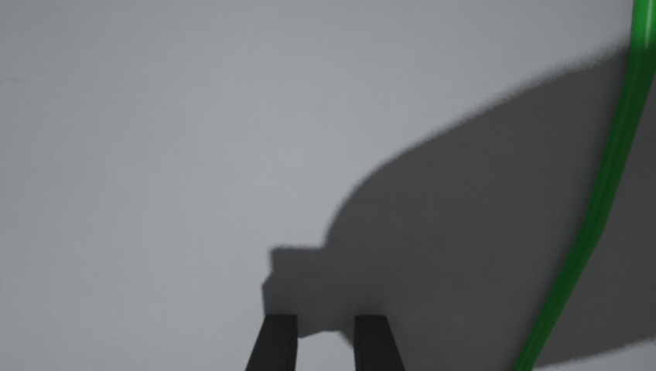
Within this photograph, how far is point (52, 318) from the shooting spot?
98 mm

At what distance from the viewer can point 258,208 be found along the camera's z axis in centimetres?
8.2

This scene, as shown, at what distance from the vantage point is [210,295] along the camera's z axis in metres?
0.093

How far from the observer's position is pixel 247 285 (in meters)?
0.091

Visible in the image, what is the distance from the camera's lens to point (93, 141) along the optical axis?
0.076m

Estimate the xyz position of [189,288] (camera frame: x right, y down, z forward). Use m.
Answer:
(-0.041, 0.031, 0.092)

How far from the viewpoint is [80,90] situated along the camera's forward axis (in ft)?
0.236

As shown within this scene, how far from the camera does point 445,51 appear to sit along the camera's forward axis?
2.62 inches

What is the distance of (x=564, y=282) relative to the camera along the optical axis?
3.29 inches

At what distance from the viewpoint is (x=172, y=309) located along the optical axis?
0.314ft
